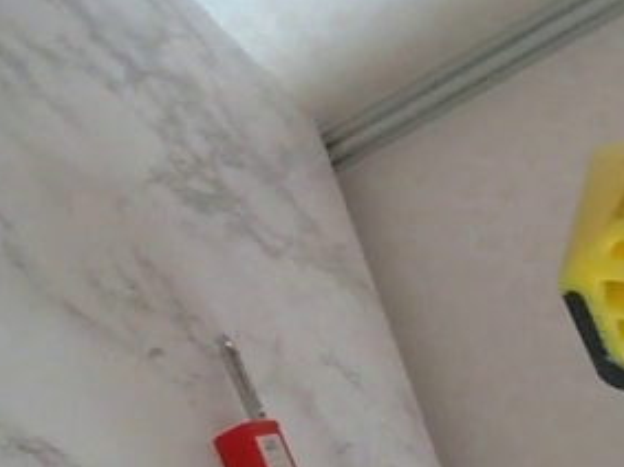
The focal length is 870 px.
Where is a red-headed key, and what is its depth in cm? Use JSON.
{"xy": [254, 457], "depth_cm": 43.0}
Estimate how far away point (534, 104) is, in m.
0.897
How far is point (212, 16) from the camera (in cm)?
76.5
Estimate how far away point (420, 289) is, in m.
0.895
